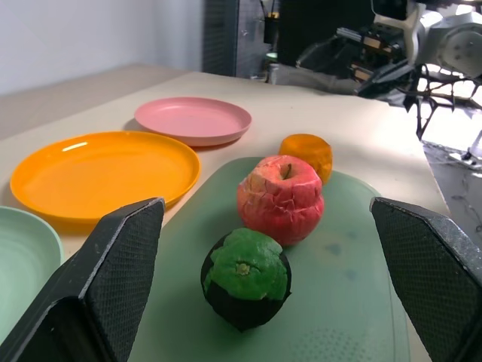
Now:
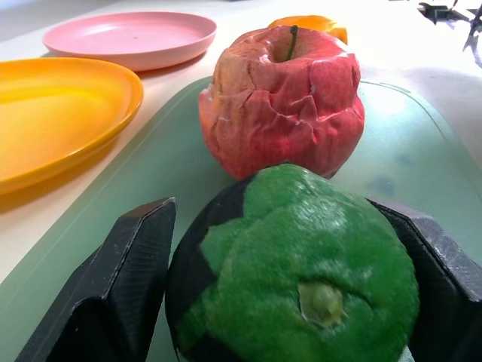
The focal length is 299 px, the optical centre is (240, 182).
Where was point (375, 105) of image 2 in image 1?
[348, 196]
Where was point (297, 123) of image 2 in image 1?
[284, 211]
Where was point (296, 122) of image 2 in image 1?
[284, 211]
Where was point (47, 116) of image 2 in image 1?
[137, 172]
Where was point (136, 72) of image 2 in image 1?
[192, 145]
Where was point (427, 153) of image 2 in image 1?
[370, 233]
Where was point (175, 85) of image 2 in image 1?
[218, 160]
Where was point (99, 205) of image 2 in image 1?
[172, 234]
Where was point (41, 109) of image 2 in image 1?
[132, 166]
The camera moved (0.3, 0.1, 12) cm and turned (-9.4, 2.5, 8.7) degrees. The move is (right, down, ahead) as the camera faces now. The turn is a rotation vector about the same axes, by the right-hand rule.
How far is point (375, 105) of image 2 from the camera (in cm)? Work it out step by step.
In image 1: (348, 196)
Lens distortion: small
Corrected for the turn = (348, 196) rotated by (9.4, -2.5, -8.7) degrees = (332, 132)
Parallax in x = 332 - 375 = -43 px
Pixels from centre = 332 - 240 = 92 px
Depth = (focal length * move right - pixels from centre * move ahead) / parallax = (299 * 0.3 - 92 * 12) / (-43) = (89.7 - 1104) / (-43) = -1014.3 / (-43) = 23.6 cm
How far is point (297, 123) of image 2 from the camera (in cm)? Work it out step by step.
In image 1: (284, 211)
Lens distortion: small
Corrected for the turn = (284, 211) rotated by (9.4, -2.5, -8.7) degrees = (271, 156)
Parallax in y = 156 - 123 = 33 px
Pixels from centre = 156 - 182 = -26 px
Depth = (focal length * move down - pixels from centre * move ahead) / parallax = (299 * 0.1 - (-26) * 12) / 33 = (29.9 - (-312)) / 33 = 341.9 / 33 = 10.4 cm
